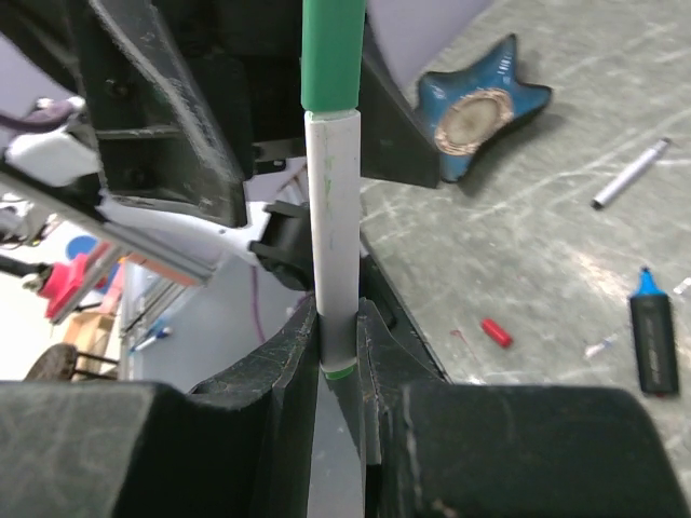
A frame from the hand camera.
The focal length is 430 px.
pixel (544, 127) z distance from camera - 48 cm
real distance pixel (544, 127) to pixel (512, 367) - 28 cm
depth at pixel (664, 218) - 36 cm
